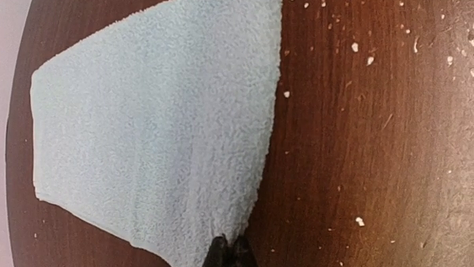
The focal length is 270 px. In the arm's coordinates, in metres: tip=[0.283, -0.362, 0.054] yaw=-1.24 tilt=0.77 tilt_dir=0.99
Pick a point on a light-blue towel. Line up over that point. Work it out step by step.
Light-blue towel: pixel (153, 112)
Where the gripper would land: (271, 224)
Offset right in the image ~ -0.068 m
Offset up in the image ~ 0.061 m
Image right, in the arm's axes = (cos(yaw), sin(yaw)) = (cos(-1.24), sin(-1.24)) = (0.325, -0.946)
Image up, in the arm's axes = (-sin(yaw), cos(yaw)) = (0.946, 0.325)
Move = offset right * image right + offset up * image up = -0.068 * (0.325, -0.946) + 0.061 * (0.946, 0.325) = (0.036, 0.084) m
Goal = tip + move = (0.283, -0.362) + (0.036, 0.084) = (0.319, -0.278) m
Distance to move = sqrt(0.036**2 + 0.084**2) = 0.091 m
Lined up already (within 0.02 m)? 0.091 >= 0.02, so no
